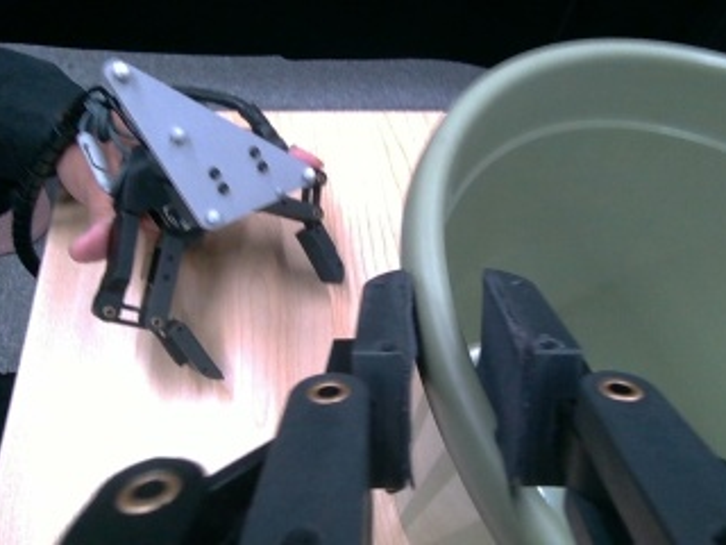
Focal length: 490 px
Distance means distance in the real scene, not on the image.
what is distance between the point at (572, 475) and the point at (536, 85)
Answer: 144 mm
How far is the point at (41, 478) to the point at (488, 185)?
Answer: 256 mm
camera to the point at (146, 178) distance pls
Answer: 244 mm
Calculate the distance from the point at (321, 521) to the point at (146, 178).
Answer: 230 mm
Give me the depth of the point at (488, 185).
Answer: 188 mm
What is the depth value of the point at (41, 478)?
Answer: 256 mm
How far off is the point at (321, 521) from whoever took this picture?
Answer: 48 mm
